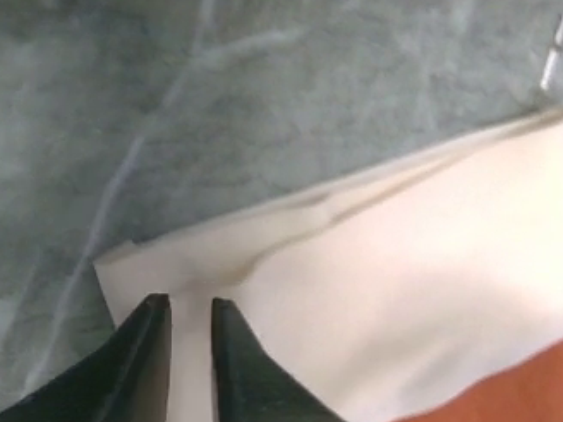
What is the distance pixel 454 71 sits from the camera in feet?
0.629

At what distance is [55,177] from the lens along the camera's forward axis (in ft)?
0.493

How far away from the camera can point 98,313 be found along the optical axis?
0.542 ft

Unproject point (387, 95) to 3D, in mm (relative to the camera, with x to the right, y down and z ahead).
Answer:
(28, -31, 184)

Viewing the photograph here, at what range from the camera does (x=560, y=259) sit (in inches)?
9.20

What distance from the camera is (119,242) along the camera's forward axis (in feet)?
0.532

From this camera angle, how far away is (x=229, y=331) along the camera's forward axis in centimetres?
11.8

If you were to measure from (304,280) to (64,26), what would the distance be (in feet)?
0.303

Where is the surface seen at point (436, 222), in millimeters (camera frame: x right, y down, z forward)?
(46, 3, 205)

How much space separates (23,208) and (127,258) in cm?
2.9

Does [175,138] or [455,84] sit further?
[455,84]

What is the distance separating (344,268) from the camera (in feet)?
0.637

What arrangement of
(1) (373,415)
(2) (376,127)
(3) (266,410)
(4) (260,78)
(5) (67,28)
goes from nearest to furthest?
(3) (266,410) < (5) (67,28) < (4) (260,78) < (2) (376,127) < (1) (373,415)

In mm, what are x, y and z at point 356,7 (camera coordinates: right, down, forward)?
(18, -51, 172)

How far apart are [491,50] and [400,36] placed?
1.24 inches

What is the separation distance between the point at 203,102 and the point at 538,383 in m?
0.164

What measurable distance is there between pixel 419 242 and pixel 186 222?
74mm

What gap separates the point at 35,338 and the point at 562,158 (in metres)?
0.167

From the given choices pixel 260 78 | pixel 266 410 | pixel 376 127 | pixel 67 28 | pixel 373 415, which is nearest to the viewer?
pixel 266 410

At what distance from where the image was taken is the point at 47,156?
0.486 feet

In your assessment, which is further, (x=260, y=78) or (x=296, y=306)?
(x=296, y=306)

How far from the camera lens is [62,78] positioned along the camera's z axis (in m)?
0.145

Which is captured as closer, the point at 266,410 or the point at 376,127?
the point at 266,410
